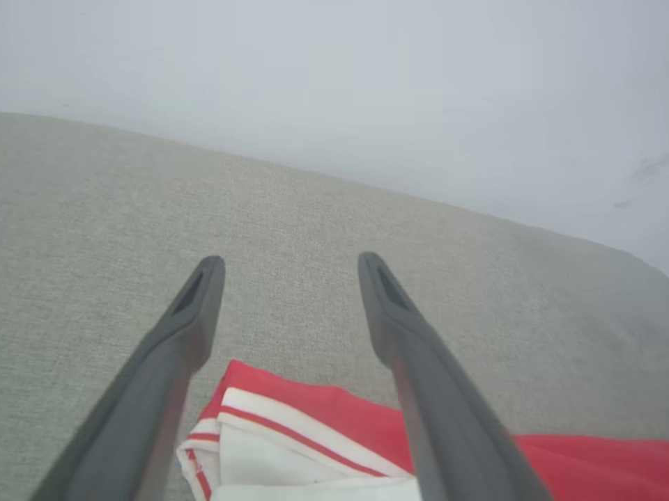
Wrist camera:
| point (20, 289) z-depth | 20.2 cm. |
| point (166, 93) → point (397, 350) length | 59.0 cm. |
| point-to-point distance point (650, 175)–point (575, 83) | 31.8 cm. |
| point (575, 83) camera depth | 58.2 cm. |
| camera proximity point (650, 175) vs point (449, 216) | Point (449, 216). |
